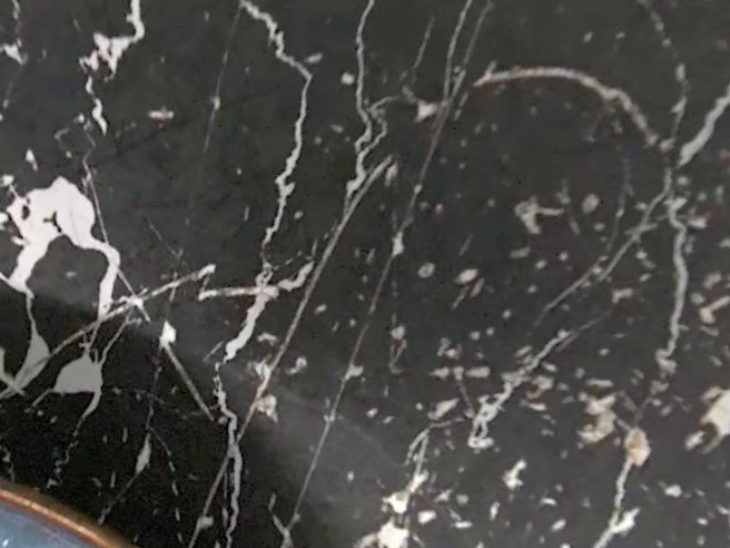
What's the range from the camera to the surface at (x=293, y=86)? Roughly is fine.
around 14 centimetres

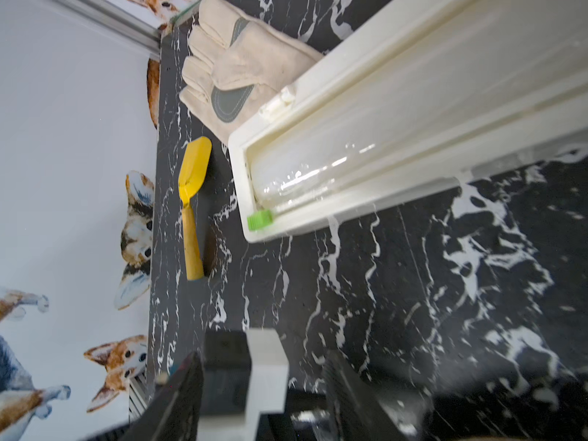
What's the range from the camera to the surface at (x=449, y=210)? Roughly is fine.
around 19 centimetres

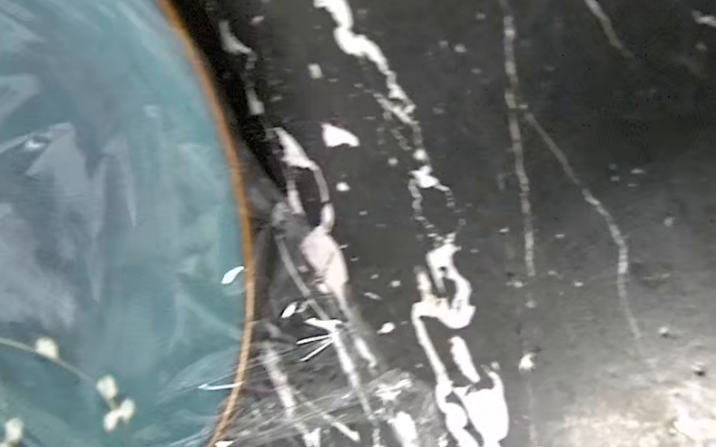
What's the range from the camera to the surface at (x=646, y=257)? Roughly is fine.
around 12 centimetres

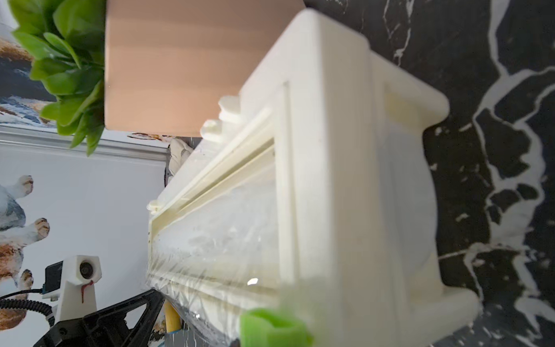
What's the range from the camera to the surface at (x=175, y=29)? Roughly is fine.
around 14 centimetres

